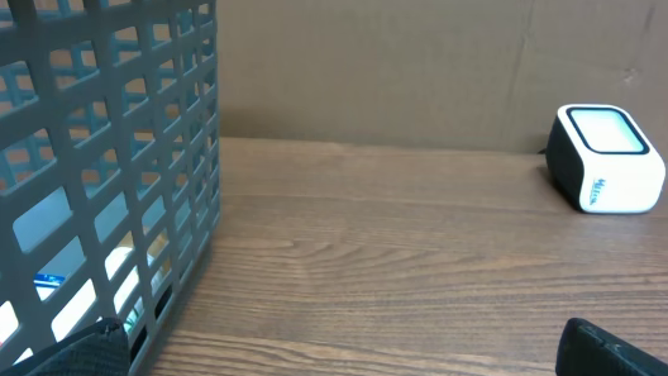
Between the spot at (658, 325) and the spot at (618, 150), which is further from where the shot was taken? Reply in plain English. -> The spot at (618, 150) is deeper.
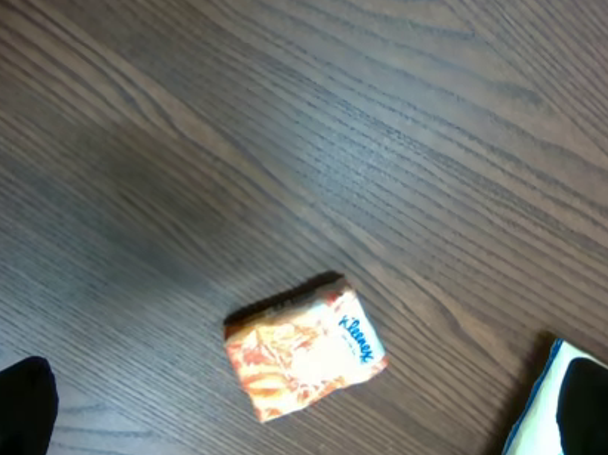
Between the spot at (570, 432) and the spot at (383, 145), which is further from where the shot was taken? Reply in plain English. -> The spot at (383, 145) is deeper.
